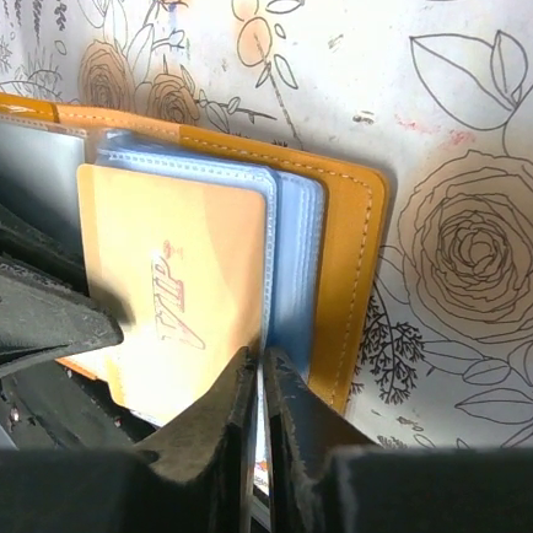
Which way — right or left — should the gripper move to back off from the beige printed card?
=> right
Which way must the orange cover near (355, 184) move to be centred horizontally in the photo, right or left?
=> left
